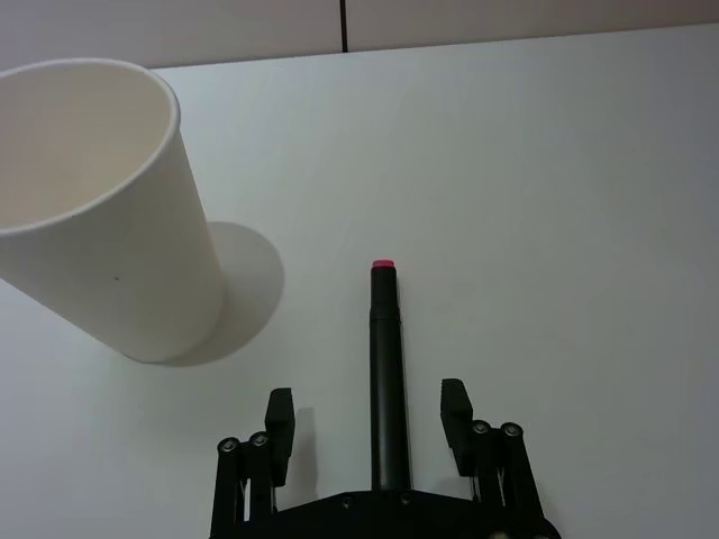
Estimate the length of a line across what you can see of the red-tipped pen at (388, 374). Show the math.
Real size ~ 1.6 cm
Edge pixels: (370, 375), (404, 374)
Size in the image = sqrt((404 - 370)**2 + (375 - 374)**2) = 34 px
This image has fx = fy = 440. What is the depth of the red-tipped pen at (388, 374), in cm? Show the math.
Depth = focal length * real size / size in the image = 440 * 1.6 / 34 = 20.7 cm
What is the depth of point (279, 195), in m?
0.295
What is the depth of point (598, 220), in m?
0.279
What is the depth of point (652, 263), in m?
0.260
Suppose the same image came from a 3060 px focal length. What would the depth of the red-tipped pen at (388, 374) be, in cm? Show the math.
Depth = focal length * real size / size in the image = 3060 * 1.6 / 34 = 144.0 cm
